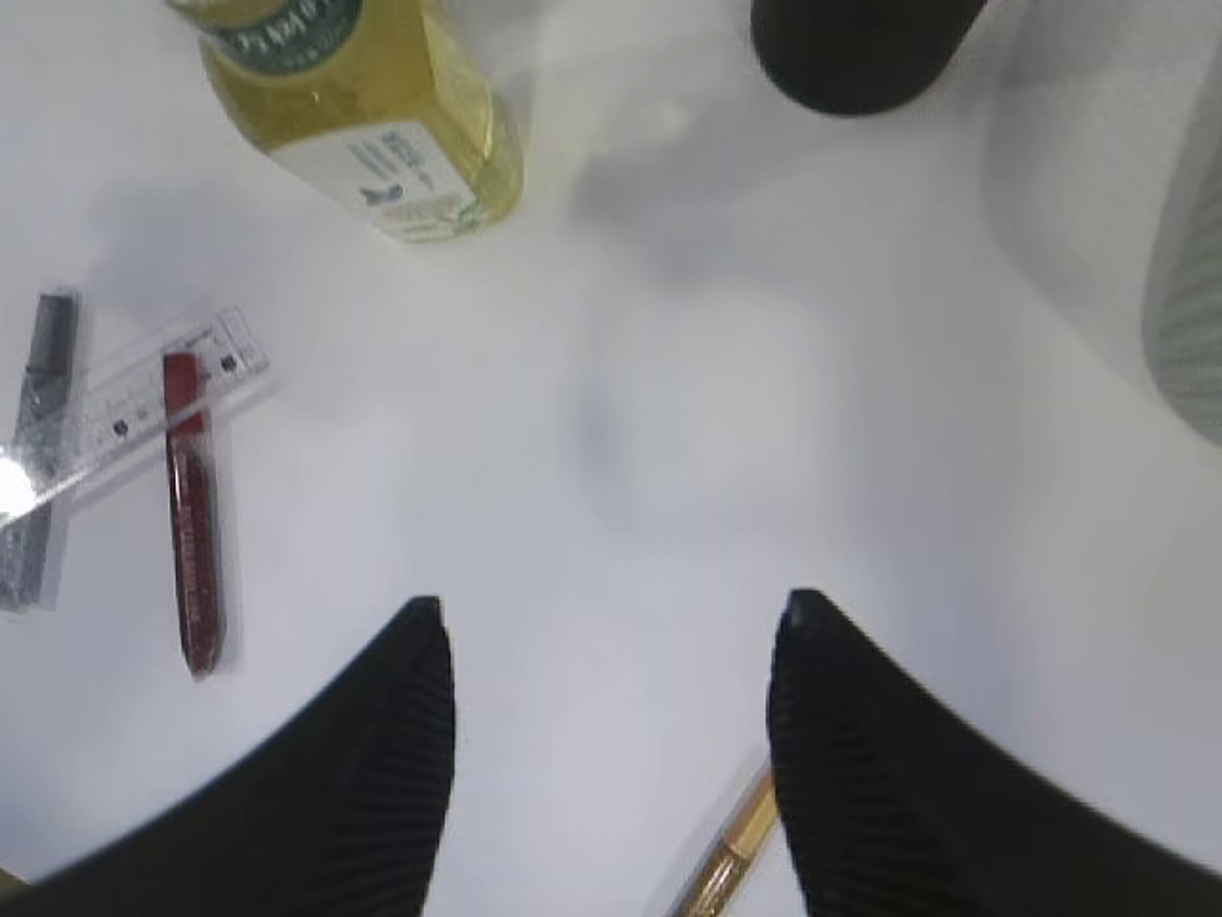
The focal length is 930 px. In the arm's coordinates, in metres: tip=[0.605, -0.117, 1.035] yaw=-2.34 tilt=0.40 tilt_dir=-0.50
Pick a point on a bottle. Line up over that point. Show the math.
Bottle: pixel (837, 56)
Where the gripper would land: (666, 460)
Gap right in the picture ≈ 0.059 m
Gap up in the picture ≈ 0.138 m
Picture right, in the arm's axes = (cos(yaw), sin(yaw)) = (cos(-2.34), sin(-2.34)) = (-0.696, -0.718)
Picture up, in the arm's axes = (-sin(yaw), cos(yaw)) = (0.718, -0.696)
Move = gap right * picture right + gap up * picture up = 0.059 * (-0.696, -0.718) + 0.138 * (0.718, -0.696) = (0.058, -0.138) m
New position = tip + move = (0.605, -0.117) + (0.058, -0.138) = (0.663, -0.255) m
Length of the move = sqrt(0.058^2 + (-0.138)^2) = 0.150 m
Lined up before moving (within 0.02 m)? 0.150 >= 0.02, so no
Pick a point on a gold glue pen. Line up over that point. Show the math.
Gold glue pen: pixel (722, 870)
Where the gripper would land: (666, 460)
Gap right in the picture ≈ 0.020 m
Gap up in the picture ≈ -0.147 m
Picture right, in the arm's axes = (cos(yaw), sin(yaw)) = (cos(-2.34), sin(-2.34)) = (-0.696, -0.718)
Picture up, in the arm's axes = (-sin(yaw), cos(yaw)) = (0.718, -0.696)
Move = gap right * picture right + gap up * picture up = 0.020 * (-0.696, -0.718) + (-0.147) * (0.718, -0.696) = (-0.119, 0.088) m
New position = tip + move = (0.605, -0.117) + (-0.119, 0.088) = (0.486, -0.029) m
Length of the move = sqrt((-0.119)^2 + 0.088^2) = 0.148 m
Lined up before moving (within 0.02 m)? 0.148 >= 0.02, so no
